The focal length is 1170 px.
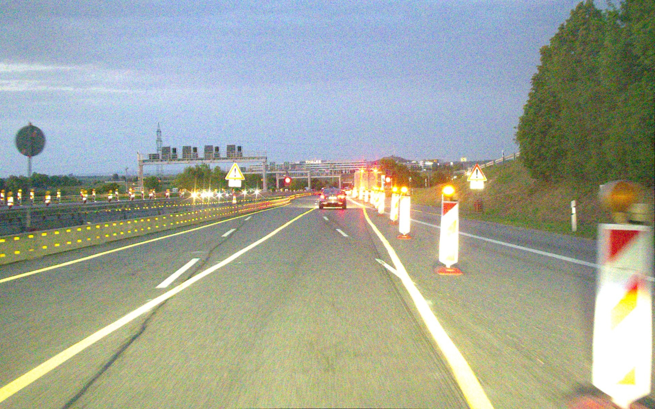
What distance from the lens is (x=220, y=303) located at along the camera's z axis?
14931 mm

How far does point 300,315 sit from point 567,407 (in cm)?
582

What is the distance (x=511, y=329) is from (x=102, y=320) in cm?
448

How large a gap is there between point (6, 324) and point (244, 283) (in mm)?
5760

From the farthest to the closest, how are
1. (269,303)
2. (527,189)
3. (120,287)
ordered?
(527,189) > (120,287) > (269,303)

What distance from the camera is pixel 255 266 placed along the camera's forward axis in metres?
21.6

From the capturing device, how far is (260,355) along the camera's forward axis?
10.4 meters

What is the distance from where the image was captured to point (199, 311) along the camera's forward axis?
45.8 feet

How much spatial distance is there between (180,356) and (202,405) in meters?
2.39

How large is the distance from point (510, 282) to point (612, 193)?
114 ft

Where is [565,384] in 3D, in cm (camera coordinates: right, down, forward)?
(183, 140, 894)

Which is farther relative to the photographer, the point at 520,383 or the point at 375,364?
the point at 375,364

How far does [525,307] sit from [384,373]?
544cm

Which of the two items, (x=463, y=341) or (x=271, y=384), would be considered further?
(x=463, y=341)

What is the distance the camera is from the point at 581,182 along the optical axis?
59.1 m

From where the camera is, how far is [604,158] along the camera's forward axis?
178 feet

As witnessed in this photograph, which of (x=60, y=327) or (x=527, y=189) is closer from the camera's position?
(x=60, y=327)

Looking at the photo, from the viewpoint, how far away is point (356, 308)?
47.5ft

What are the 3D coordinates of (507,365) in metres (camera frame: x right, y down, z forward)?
(1.54, 1.39, 9.91)

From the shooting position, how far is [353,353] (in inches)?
421

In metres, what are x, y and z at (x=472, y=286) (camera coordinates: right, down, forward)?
(2.23, 1.29, 17.66)

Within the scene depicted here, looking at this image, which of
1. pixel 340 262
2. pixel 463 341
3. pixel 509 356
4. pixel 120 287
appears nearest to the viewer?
pixel 509 356

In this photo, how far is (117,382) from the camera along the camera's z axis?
896cm
